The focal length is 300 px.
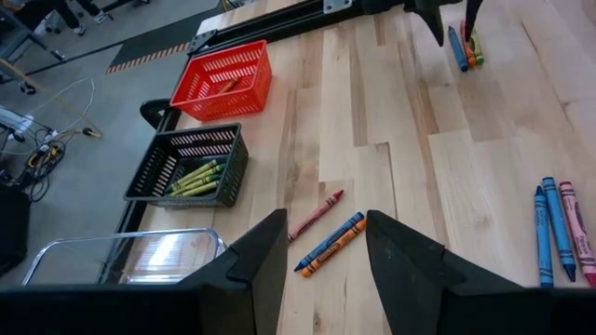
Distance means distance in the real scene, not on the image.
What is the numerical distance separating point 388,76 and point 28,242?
2486mm

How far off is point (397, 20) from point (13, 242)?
2454mm

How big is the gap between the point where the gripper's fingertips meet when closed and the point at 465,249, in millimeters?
221

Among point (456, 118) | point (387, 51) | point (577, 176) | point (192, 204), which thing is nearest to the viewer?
point (577, 176)

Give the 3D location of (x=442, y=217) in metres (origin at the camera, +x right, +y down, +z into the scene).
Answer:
(0.139, 0.046, 0.295)

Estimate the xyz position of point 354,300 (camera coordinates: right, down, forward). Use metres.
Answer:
(0.051, 0.123, 0.283)

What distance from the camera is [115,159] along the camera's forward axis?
209.0 centimetres

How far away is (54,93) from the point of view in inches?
122.34

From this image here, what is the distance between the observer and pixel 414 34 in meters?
0.446

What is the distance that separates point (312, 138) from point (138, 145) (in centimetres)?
203.4

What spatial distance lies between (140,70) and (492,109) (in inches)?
119.38

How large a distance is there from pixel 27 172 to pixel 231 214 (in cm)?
283.6

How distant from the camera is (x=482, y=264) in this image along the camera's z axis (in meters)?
0.261

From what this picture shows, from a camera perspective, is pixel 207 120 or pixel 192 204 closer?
pixel 192 204

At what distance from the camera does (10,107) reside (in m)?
3.244

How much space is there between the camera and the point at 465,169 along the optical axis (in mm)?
312

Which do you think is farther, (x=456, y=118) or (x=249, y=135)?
(x=249, y=135)

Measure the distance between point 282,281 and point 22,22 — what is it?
5089 mm

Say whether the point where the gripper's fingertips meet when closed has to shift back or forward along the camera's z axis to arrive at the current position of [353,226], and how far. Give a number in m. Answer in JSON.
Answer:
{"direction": "forward", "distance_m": 0.205}

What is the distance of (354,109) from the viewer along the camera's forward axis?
0.411 meters

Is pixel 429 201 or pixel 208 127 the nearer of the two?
pixel 429 201

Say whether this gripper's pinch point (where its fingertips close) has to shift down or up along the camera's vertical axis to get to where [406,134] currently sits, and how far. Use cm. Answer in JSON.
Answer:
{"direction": "up", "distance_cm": 6.2}

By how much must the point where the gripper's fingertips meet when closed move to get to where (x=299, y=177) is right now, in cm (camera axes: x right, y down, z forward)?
(-1.2, -1.0, 27.3)

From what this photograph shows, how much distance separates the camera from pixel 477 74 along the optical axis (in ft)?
1.211

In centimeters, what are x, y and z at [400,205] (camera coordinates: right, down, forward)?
(10.5, 3.7, 31.6)

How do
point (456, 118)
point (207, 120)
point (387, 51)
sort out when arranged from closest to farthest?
point (456, 118), point (387, 51), point (207, 120)

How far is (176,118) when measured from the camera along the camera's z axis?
0.542 m
